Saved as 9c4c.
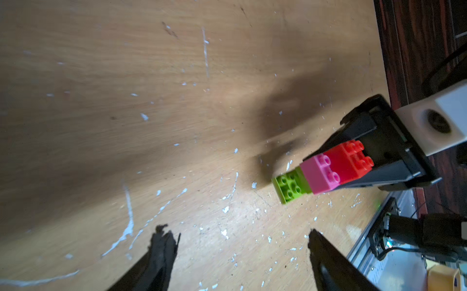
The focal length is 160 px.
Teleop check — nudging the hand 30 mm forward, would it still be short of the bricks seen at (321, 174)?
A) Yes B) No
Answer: A
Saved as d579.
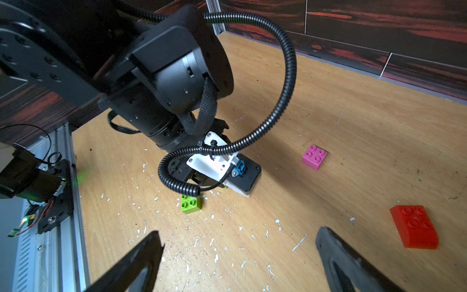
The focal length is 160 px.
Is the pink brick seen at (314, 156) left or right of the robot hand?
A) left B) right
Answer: B
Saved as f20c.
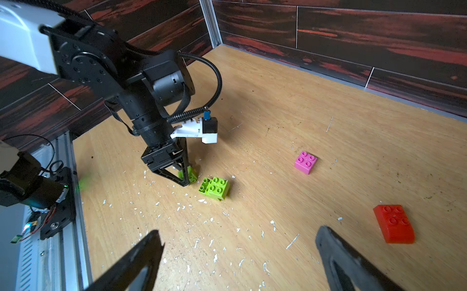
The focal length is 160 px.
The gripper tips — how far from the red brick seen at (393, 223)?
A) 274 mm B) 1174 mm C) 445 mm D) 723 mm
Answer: A
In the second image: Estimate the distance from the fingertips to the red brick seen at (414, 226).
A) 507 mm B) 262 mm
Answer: B
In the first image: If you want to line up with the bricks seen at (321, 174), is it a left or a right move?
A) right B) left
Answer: A
